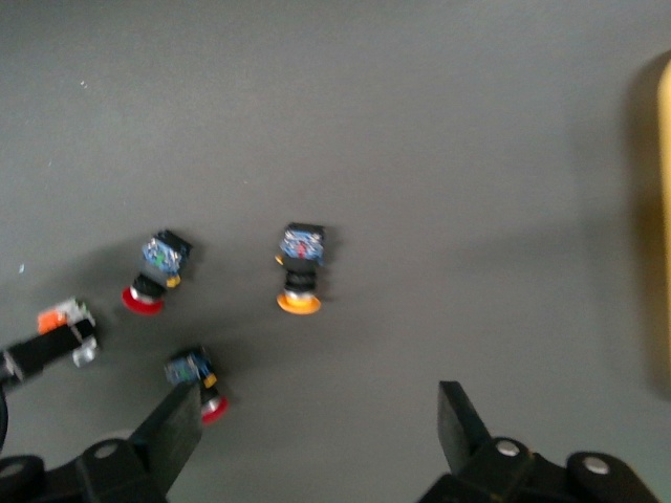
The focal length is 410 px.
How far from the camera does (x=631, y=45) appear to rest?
0.307 metres

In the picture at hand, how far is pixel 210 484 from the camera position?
19.82 inches

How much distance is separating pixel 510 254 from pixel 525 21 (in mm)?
191

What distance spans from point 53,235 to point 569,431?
575 mm

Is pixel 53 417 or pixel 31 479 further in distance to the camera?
pixel 53 417

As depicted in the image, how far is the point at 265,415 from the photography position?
460 millimetres

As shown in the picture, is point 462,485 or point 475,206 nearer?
point 462,485

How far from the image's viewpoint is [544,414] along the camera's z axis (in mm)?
426

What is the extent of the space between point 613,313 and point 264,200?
346 millimetres

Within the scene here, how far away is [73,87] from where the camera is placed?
1.173ft

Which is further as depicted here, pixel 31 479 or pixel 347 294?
pixel 347 294

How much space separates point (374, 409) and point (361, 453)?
2.58 inches

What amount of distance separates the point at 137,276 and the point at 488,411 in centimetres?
38.2

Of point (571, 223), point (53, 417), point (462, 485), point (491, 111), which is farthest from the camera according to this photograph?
point (53, 417)

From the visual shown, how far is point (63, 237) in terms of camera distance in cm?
40.7

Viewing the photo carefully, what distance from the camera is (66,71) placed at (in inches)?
13.92

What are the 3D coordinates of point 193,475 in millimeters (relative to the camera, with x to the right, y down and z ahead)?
(-180, 277, 500)

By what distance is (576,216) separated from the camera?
0.354 meters

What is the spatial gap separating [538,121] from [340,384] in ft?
1.037

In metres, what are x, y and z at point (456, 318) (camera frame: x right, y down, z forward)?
(0.116, 0.064, 0.398)

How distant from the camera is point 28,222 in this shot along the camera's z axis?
40.5cm

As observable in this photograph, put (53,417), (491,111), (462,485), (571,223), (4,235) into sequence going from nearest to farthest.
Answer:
(462,485), (491,111), (571,223), (4,235), (53,417)

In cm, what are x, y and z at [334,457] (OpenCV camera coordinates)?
(-0.4, 23.9, 47.1)
